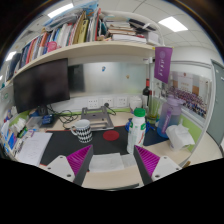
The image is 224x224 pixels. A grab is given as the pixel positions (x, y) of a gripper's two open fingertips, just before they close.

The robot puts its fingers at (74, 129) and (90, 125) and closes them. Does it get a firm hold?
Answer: Yes

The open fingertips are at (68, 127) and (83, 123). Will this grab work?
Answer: No

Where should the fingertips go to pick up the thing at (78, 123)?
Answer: [[74, 130], [91, 126]]

